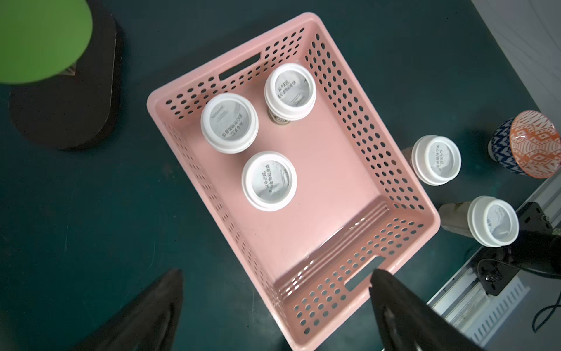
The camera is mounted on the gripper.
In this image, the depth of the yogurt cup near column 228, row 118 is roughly 24.2 cm.
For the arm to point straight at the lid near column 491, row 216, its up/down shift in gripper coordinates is 10.5 cm down.
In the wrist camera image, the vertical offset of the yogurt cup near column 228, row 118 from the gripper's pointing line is 3.1 cm up.
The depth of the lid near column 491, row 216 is 29.6 cm.
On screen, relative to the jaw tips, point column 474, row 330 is lower.
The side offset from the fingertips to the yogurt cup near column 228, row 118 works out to 6.0 cm to the left.
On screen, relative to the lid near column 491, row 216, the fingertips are lower.
